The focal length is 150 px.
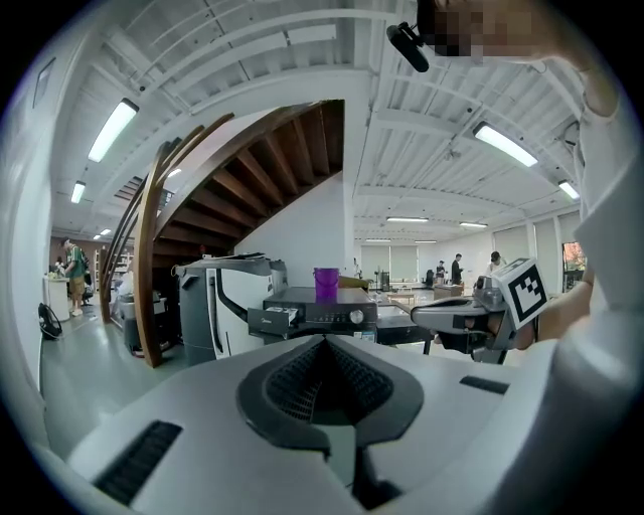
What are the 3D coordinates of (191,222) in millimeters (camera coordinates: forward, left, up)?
(1301, 1363, 381)

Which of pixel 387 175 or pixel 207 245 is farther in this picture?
pixel 387 175

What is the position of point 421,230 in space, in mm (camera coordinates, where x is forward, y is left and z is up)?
(4232, -3145, 878)

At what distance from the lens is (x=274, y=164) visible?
1.424 metres

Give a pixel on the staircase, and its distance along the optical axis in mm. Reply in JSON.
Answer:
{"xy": [271, 170], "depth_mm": 1524}

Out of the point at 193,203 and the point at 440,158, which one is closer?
the point at 193,203

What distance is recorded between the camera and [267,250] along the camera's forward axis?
221.6 centimetres

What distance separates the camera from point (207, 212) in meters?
1.481

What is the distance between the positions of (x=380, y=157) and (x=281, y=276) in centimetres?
220.8

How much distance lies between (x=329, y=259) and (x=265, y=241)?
100.5cm

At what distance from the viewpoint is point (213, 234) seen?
1.901 metres

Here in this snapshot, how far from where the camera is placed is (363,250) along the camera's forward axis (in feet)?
17.111

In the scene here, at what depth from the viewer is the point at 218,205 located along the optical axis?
1432 millimetres

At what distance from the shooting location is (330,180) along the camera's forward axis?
2215 mm

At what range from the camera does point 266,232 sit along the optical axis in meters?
2.219

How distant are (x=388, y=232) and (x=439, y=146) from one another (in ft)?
10.681

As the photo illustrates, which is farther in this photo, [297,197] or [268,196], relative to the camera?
[297,197]

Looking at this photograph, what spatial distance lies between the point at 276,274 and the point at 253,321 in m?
1.115
